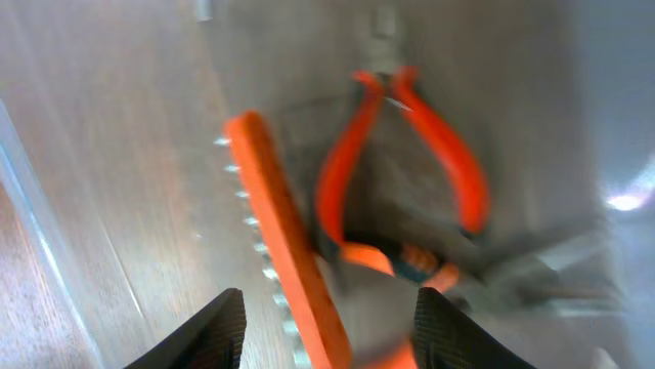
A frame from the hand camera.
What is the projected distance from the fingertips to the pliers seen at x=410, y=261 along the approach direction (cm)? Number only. 5.2
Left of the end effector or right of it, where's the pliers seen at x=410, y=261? right
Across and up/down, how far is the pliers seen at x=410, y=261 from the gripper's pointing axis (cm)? right by 4.0 and down by 2.5
